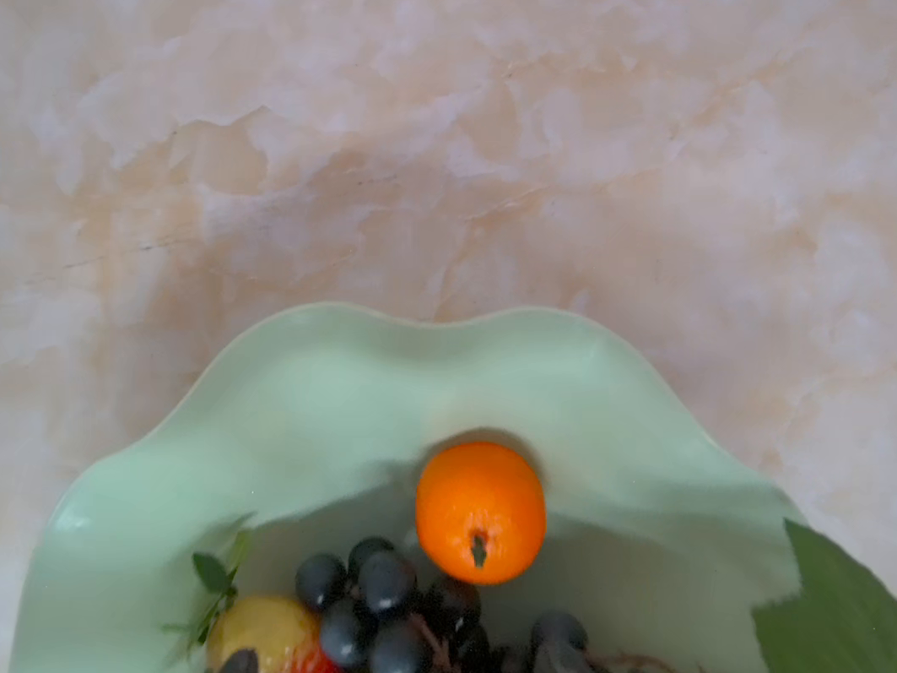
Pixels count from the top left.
Is the fruit bowl at (299, 438) neither right of the centre nor in the exact middle of the photo?
yes

To push the fruit bowl at (299, 438) aside, should the gripper travel along the right or left part of the frame?
left

Is pulling the round orange at (479, 498) to the right in the photo a way to move it away from the strawberry at (271, 625)?
yes

